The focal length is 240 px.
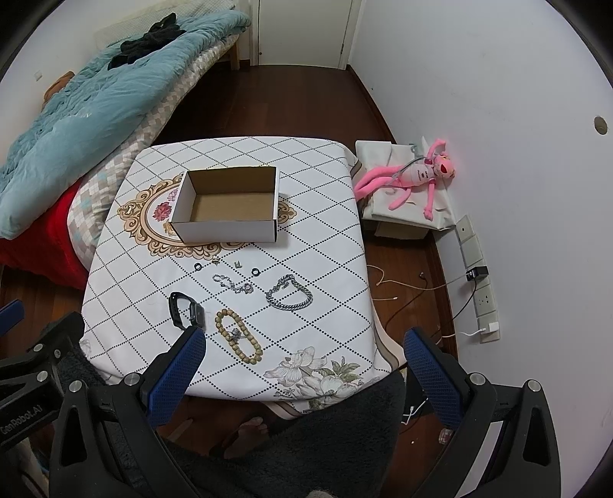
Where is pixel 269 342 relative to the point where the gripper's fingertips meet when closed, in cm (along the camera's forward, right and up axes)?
(21.4, -5.6, -8.9)

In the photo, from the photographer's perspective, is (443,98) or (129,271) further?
(443,98)

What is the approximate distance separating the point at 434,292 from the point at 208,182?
2.962 ft

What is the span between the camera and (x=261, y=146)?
0.51 m

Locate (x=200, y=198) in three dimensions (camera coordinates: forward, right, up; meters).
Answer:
(0.434, -0.211, 0.125)

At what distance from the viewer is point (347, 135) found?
4.094ft

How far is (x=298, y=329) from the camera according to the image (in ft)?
1.17

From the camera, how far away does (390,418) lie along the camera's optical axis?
303mm

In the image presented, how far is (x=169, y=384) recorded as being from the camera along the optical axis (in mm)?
68

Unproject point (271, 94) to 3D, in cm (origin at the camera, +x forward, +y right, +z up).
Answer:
(138.7, -23.8, 119.8)

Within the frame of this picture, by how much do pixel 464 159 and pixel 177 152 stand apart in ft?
2.96

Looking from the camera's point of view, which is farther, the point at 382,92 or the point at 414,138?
the point at 382,92

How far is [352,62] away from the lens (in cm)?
159.0

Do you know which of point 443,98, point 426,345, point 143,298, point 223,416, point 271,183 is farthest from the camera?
point 443,98

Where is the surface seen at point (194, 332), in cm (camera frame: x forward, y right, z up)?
(9.7, -5.1, -3.3)

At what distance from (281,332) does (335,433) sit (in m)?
0.18

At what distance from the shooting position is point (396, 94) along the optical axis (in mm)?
1021

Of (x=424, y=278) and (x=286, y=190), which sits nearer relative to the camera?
(x=286, y=190)

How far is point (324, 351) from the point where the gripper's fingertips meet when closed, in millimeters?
241

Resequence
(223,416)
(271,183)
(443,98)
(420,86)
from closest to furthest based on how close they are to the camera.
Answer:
(271,183) < (223,416) < (443,98) < (420,86)

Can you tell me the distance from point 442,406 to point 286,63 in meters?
2.52

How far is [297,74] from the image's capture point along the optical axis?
158.4 centimetres

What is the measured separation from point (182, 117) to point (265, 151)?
1.23 metres

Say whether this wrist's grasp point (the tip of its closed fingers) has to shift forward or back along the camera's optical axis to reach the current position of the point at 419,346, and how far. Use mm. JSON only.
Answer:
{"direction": "back", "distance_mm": 39}

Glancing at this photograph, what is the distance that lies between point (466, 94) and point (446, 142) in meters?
0.23

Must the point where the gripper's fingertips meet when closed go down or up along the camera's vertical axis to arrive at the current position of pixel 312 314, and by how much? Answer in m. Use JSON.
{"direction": "down", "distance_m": 0.048}

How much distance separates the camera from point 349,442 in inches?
10.58
